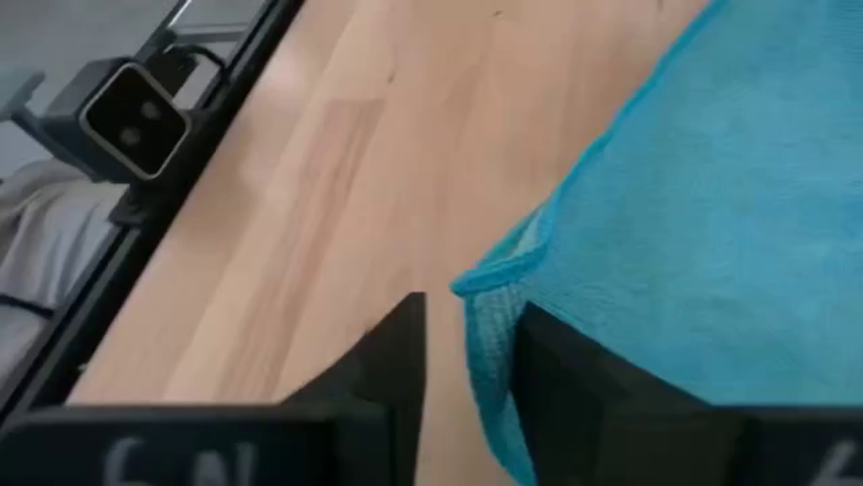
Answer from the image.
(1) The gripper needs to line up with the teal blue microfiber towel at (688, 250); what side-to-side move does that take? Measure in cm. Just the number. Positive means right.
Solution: +7.7
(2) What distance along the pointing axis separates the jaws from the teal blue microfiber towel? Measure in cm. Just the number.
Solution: 4.2
